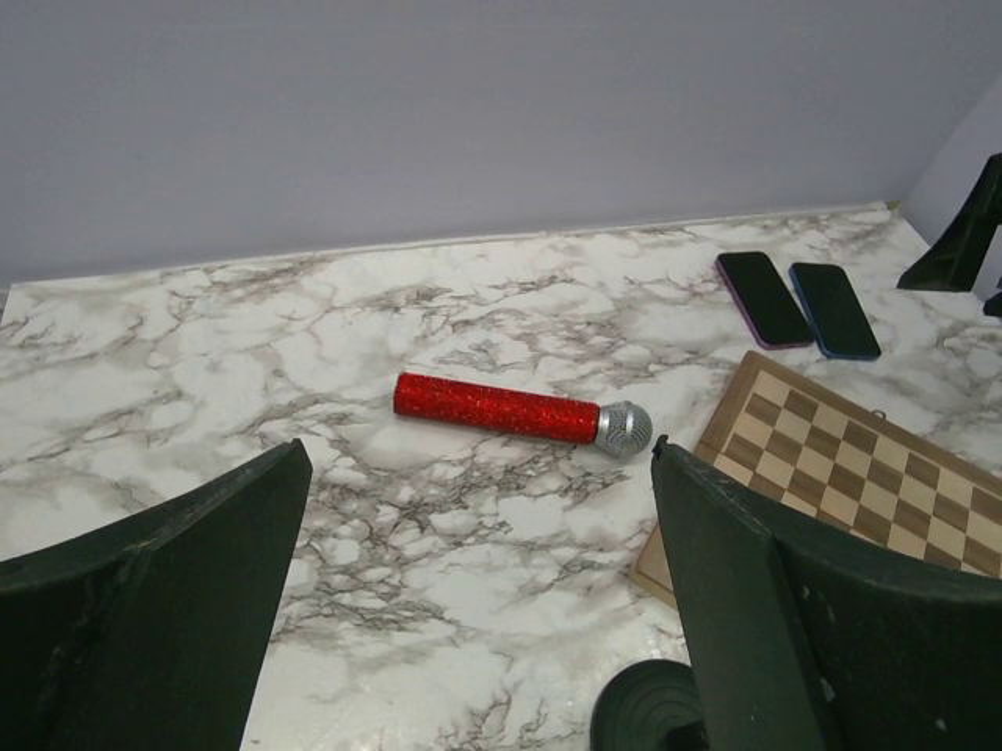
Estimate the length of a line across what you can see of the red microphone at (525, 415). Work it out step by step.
Physical size ≈ 23.3 cm
Opposite edges: (393, 398), (652, 433)
Size in pixels = sqrt((652 - 393)^2 + (433 - 398)^2) = 261 px
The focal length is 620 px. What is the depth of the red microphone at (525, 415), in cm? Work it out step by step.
Distance = focal length * physical size / size in pixels = 620 * 23.3 / 261 = 55.3 cm
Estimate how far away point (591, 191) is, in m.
0.729
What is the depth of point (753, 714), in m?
0.091
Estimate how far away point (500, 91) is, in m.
0.598
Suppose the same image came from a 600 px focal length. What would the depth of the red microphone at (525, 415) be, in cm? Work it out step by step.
Distance = focal length * physical size / size in pixels = 600 * 23.3 / 261 = 53.6 cm
